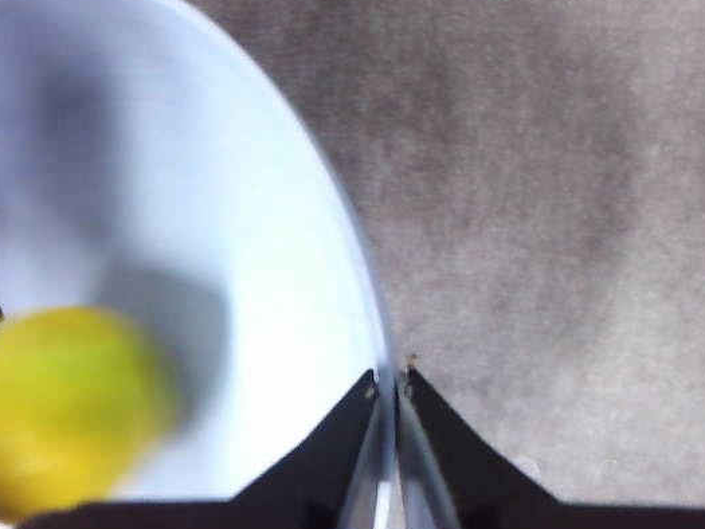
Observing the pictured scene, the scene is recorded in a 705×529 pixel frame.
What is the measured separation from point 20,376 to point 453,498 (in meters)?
0.138

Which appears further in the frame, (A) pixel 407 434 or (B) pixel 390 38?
(B) pixel 390 38

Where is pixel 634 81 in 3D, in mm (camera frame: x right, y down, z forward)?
(87, -57, 184)

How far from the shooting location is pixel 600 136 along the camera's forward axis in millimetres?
190

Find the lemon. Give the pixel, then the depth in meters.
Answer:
(51,411), 0.169 meters

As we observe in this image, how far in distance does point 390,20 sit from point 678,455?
180mm

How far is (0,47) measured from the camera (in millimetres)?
172

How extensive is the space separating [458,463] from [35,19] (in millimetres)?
156

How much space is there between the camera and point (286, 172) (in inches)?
5.99

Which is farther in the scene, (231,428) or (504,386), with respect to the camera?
(504,386)

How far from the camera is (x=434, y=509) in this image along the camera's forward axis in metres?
0.088

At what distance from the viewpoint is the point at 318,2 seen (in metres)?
0.241

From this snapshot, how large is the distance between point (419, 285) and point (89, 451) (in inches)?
4.76

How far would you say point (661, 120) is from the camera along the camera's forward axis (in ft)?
0.594

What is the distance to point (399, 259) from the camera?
23.2 cm

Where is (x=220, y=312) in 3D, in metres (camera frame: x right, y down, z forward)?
(-0.037, 0.014, 0.174)

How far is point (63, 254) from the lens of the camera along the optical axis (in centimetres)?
19.5
